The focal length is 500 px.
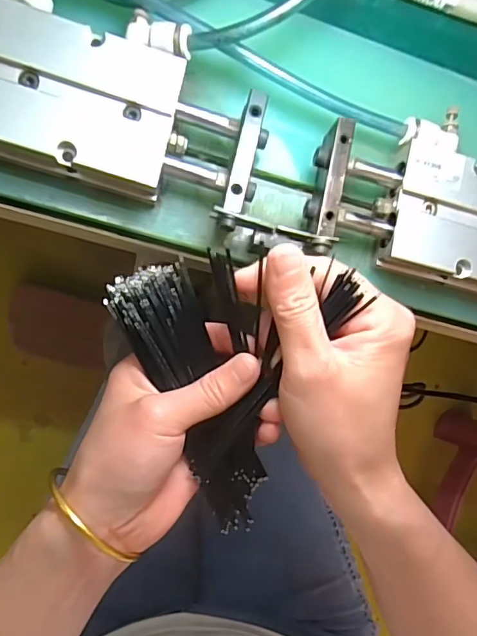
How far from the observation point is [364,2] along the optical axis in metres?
0.274

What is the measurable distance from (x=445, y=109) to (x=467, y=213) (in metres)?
0.052

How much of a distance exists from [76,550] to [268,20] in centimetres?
23.6

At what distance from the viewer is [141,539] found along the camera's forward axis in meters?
0.223

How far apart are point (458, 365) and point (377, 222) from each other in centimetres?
91.9

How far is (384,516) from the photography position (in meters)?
0.210

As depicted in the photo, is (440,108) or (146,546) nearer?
(146,546)

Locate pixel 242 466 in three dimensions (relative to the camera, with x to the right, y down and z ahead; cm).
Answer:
(0.2, 7.5, 24.3)

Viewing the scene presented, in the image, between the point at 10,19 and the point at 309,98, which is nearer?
the point at 10,19

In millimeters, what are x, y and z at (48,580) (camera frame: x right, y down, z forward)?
(-86, 118, 214)

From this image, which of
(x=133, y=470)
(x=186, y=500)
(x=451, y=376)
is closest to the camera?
(x=133, y=470)

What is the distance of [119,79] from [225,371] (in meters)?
0.127

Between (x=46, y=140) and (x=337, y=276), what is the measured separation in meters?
0.126

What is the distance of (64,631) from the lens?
22.7cm

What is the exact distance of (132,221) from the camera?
23.2 centimetres

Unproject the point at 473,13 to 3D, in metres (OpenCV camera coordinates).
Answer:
(0.120, -0.153, 0.277)

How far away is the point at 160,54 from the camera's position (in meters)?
0.221

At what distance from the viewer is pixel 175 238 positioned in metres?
0.231

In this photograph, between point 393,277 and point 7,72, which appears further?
point 393,277

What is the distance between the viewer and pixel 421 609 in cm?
22.8

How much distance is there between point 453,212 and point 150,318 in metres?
0.148

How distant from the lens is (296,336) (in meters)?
0.201

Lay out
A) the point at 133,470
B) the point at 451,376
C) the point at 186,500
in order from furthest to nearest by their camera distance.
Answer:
the point at 451,376, the point at 186,500, the point at 133,470
